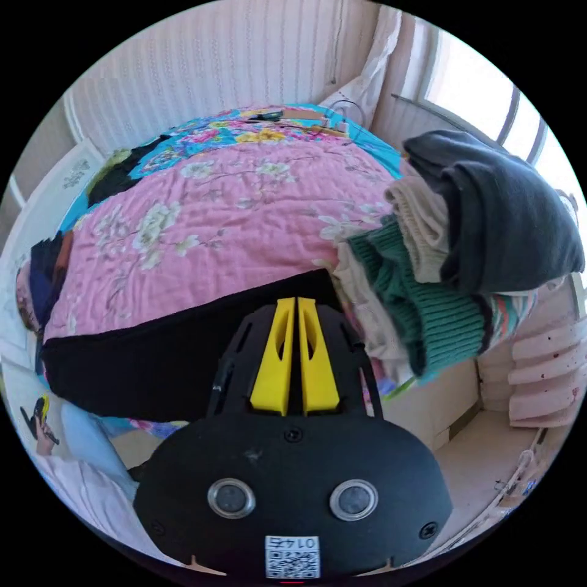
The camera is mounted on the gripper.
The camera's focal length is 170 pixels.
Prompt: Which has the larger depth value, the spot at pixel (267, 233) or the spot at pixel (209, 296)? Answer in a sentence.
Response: I think the spot at pixel (267, 233).

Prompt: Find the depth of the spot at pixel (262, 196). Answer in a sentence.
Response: It's about 339 mm away.

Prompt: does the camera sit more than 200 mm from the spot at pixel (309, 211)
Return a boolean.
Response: true

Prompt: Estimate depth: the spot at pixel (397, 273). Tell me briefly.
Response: 183 mm from the camera.

